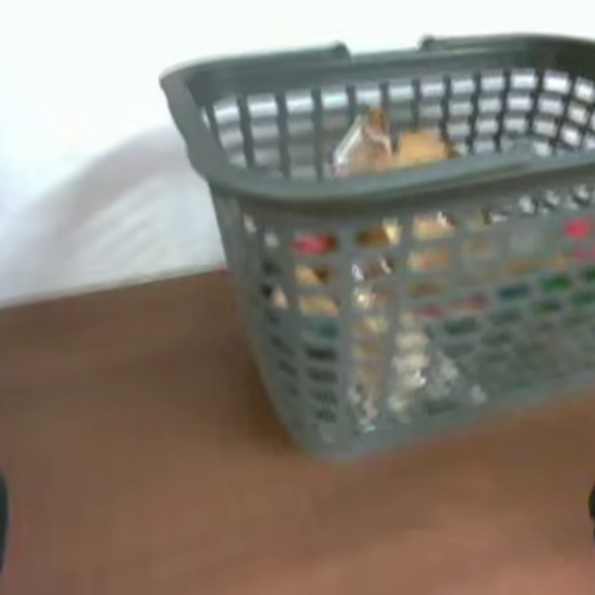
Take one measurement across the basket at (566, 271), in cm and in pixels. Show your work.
True size ~ 36.1 cm
Edge pixels: (473, 39), (576, 389)
Size in the image = sqrt((576 - 473)**2 + (389 - 39)**2) = 365 px
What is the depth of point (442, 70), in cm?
53.9
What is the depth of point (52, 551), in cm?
39.7
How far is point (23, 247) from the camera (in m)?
0.623
